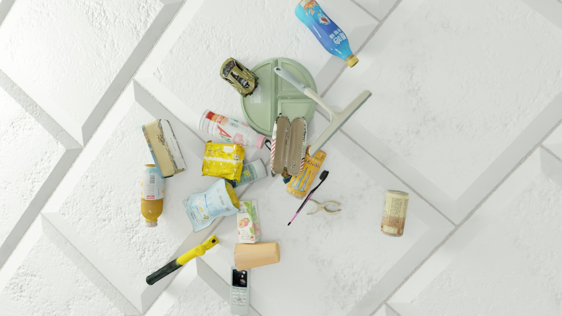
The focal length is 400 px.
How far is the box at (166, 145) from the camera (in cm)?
119.3
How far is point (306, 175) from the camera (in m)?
1.08
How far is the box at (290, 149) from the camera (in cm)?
108.1
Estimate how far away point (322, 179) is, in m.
1.11
